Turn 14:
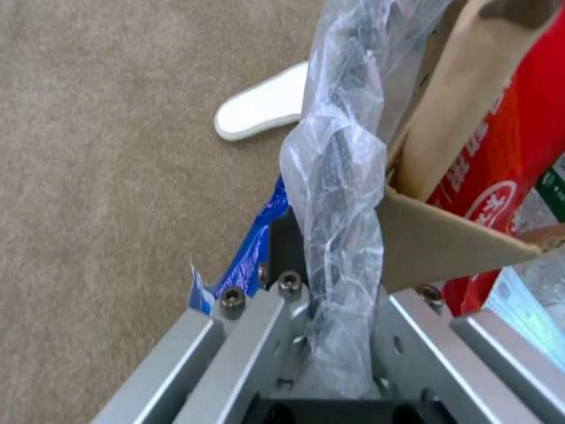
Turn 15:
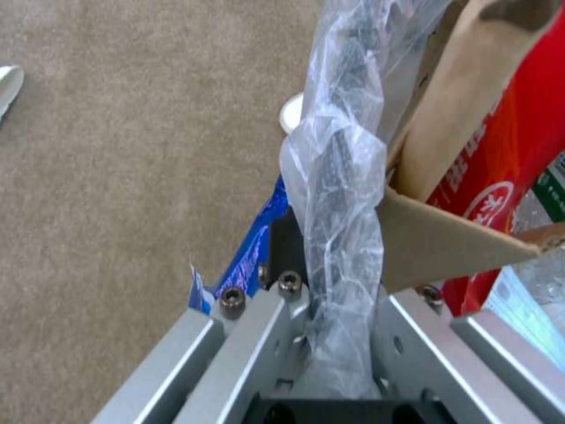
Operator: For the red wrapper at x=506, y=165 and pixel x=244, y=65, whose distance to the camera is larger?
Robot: Pixel x=244, y=65 is the more distant one.
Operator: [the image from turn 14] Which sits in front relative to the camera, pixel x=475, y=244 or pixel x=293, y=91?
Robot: pixel x=475, y=244
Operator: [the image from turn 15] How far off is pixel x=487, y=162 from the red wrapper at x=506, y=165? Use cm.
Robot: 0.9 centimetres
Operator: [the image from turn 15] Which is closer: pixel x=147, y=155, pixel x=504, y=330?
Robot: Pixel x=504, y=330 sits closer.
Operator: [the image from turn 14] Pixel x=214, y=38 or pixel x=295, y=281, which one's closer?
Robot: Should be pixel x=295, y=281.
